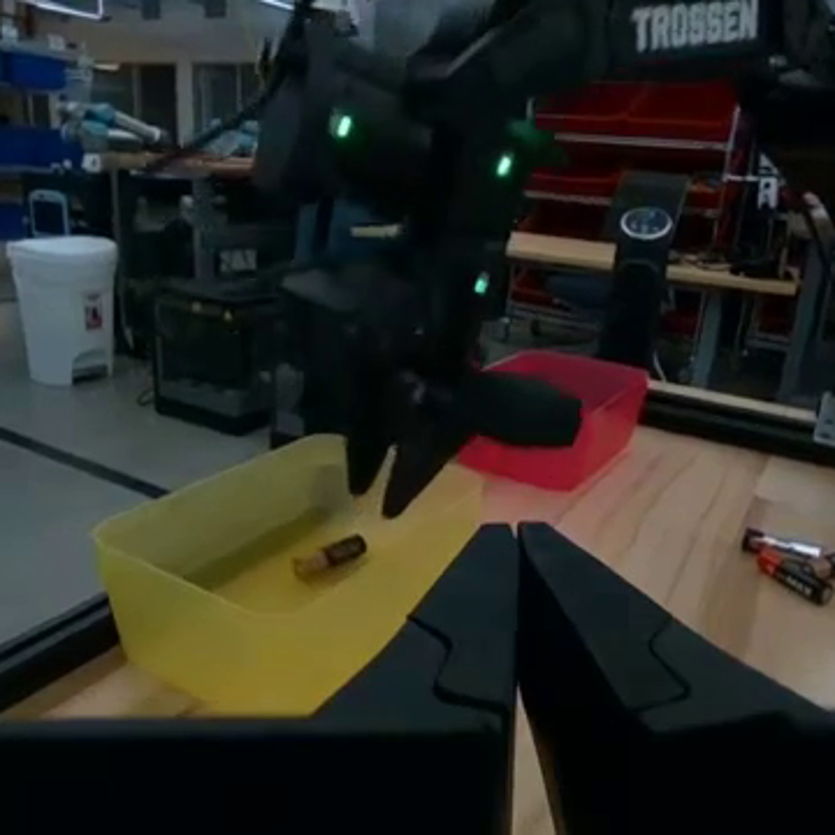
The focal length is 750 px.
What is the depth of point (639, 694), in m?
0.06
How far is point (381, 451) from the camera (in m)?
0.42
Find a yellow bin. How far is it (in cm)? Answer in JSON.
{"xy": [253, 636], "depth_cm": 31.4}
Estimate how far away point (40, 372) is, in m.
3.35
